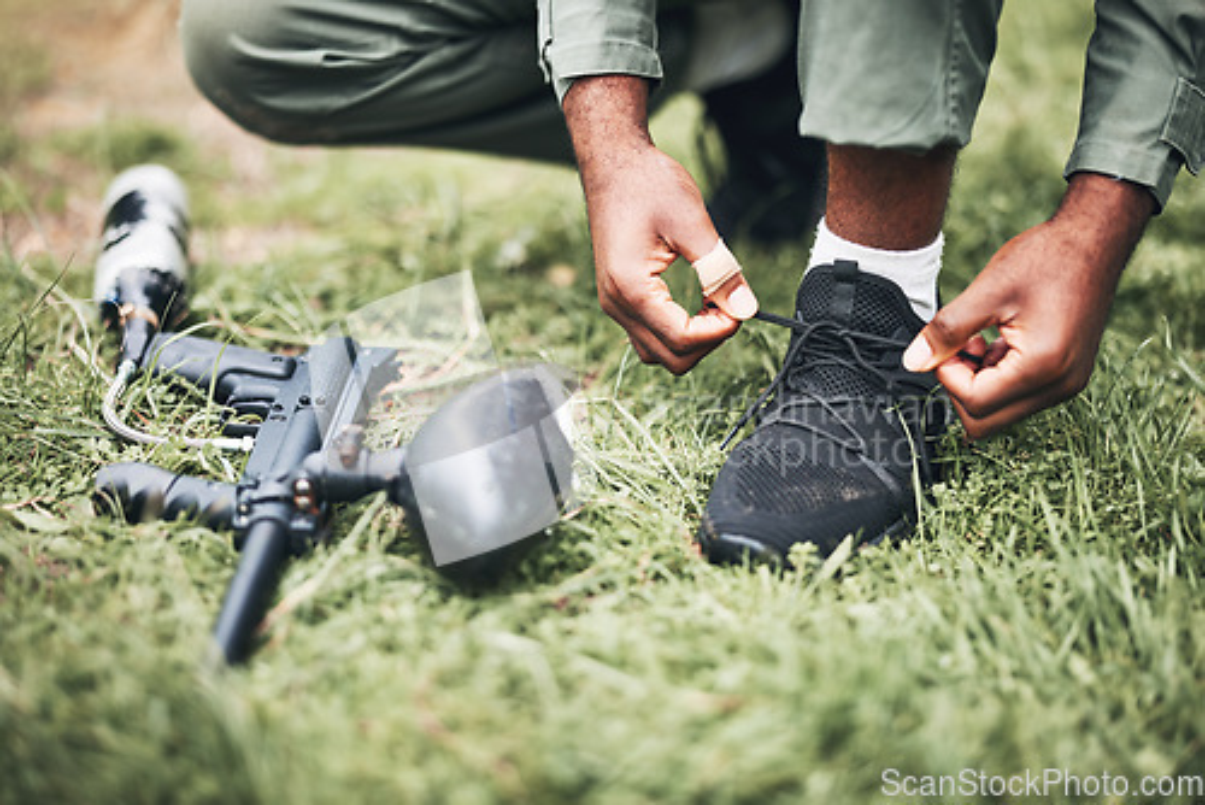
Tell me how far into the scene the black sneaker at (832, 430) sits, measured from the camera. Measure in metres.

0.772

the gun grip at (162, 495), width
Measure in metres.

0.030

How wide should I open the fingers to get around the gun barrel at (251, 589)? Measure in metres.

0.023

Please determine how far apart the white sock at (888, 266) and the black sneaker at (832, 430) are. Measure in metres.

0.112

check: width of the black sneaker at (832, 430) < 0.2 metres? (Y/N)

Y

Of the gun barrel at (251, 589) and the white sock at (888, 266), which lies nearer to the camera?

gun barrel

Guess how far the gun grip at (162, 495) is from the lens. Measure in metres.

0.719

